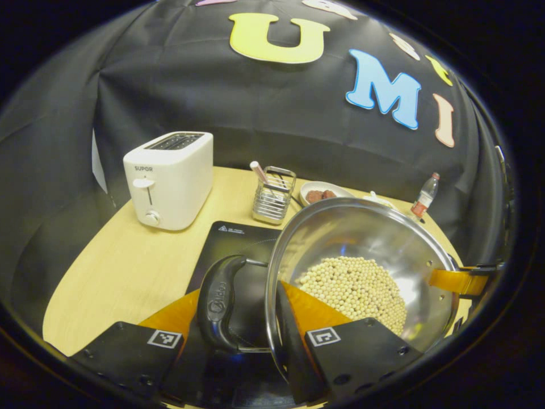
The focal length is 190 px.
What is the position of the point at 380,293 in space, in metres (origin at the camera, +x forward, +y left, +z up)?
(0.193, -0.159, -0.138)

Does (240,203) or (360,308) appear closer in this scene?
(360,308)

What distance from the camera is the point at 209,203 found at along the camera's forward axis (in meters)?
0.44

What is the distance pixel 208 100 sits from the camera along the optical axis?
0.46 metres

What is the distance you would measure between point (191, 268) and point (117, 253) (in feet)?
0.52

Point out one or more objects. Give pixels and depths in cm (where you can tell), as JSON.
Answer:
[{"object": "white toaster", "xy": [170, 179], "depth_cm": 26.1}, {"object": "steel pot", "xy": [360, 238], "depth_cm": 25.0}, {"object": "black induction cooktop", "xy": [233, 238], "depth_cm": 29.4}, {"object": "wire basket", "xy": [272, 199]}]

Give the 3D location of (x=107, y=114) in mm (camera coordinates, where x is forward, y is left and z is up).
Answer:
(378, 588, 396)

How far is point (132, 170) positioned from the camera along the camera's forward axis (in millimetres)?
239

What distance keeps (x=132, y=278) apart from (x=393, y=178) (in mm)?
877

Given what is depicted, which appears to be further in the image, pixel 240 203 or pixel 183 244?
pixel 240 203

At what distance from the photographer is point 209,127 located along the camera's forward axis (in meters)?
0.52

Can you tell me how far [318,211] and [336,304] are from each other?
0.13 metres

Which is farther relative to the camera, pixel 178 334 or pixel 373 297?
pixel 373 297

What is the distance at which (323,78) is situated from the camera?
448 millimetres

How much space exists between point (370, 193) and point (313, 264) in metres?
0.58

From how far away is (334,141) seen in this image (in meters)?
0.59

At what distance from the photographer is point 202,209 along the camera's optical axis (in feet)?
1.37

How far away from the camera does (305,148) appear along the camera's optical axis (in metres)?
0.61
